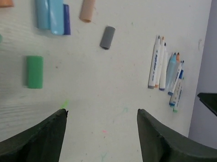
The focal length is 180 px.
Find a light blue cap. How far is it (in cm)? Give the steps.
Position in the image: (48, 8)
Edge pixels: (36, 9), (63, 8)
Size in the image = √((63 - 36)² + (9 - 8)²) = 27 px
Actual size ≈ 2.4 cm
Distance = focal length · actual size / size in the image = 180 · 2.4 / 27 = 16.0 cm
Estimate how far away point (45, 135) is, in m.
0.10
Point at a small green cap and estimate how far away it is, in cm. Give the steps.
Position in the image: (34, 71)
Edge pixels: (34, 56), (34, 88)
Size in the image = 88 - 56 = 32 px
Actual size ≈ 3.0 cm
Distance = focal length · actual size / size in the image = 180 · 3.0 / 32 = 16.9 cm
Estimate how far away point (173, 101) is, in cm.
51.4
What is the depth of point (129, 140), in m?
0.35
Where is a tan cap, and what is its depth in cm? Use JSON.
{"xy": [87, 7], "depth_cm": 20.4}
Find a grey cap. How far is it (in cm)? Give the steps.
Position in the image: (108, 37)
Edge pixels: (104, 48), (111, 26)
Size in the image = √((111 - 104)² + (48 - 26)²) = 23 px
Actual size ≈ 3.2 cm
Distance = focal length · actual size / size in the image = 180 · 3.2 / 23 = 25.0 cm
